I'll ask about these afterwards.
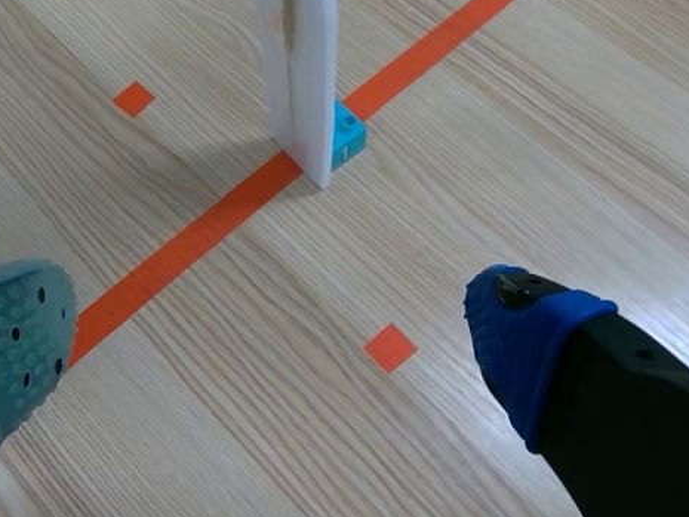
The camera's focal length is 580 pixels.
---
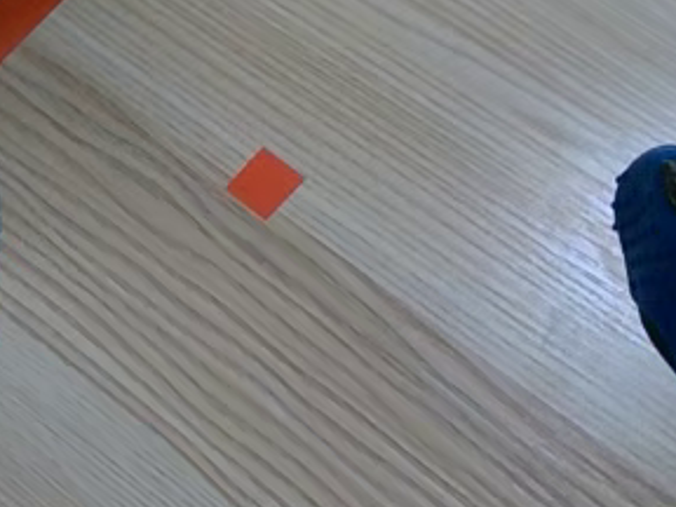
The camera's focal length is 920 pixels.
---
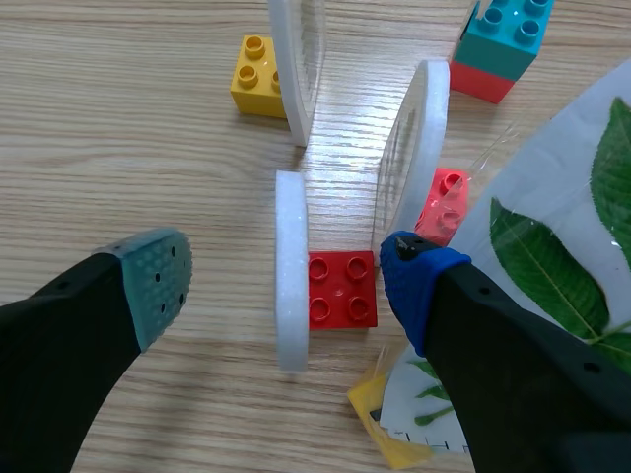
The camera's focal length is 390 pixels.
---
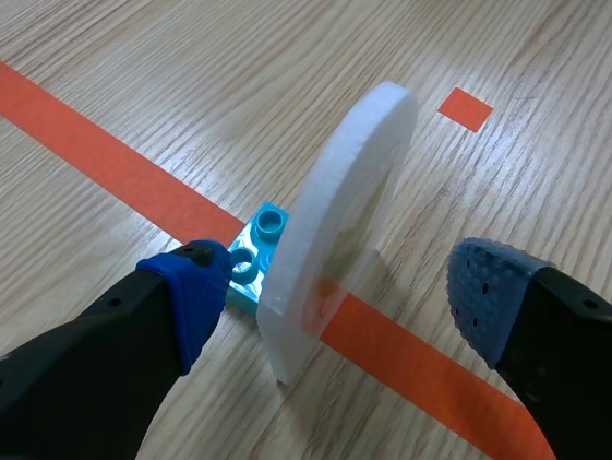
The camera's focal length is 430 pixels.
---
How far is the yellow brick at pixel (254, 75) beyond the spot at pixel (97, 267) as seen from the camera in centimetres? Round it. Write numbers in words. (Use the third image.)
nine centimetres
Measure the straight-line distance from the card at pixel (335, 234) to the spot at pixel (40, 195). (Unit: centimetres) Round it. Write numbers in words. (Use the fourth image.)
thirteen centimetres
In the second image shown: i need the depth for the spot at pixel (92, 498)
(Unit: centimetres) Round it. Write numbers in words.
twenty-nine centimetres
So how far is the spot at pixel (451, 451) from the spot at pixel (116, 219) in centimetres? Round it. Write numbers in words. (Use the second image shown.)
thirteen centimetres
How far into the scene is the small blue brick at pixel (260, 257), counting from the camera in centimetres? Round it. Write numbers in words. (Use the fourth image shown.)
fourteen centimetres
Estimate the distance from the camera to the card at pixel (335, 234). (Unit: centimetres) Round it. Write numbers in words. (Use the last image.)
nine centimetres
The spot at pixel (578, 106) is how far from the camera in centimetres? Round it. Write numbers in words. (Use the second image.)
thirty-two centimetres
